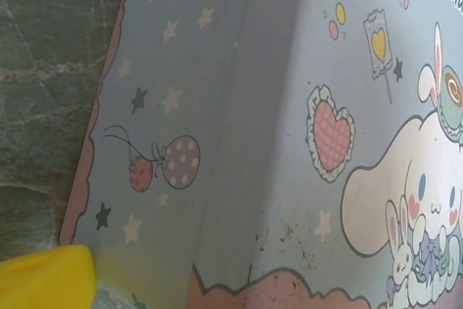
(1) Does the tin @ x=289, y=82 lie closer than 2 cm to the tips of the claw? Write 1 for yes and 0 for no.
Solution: 0
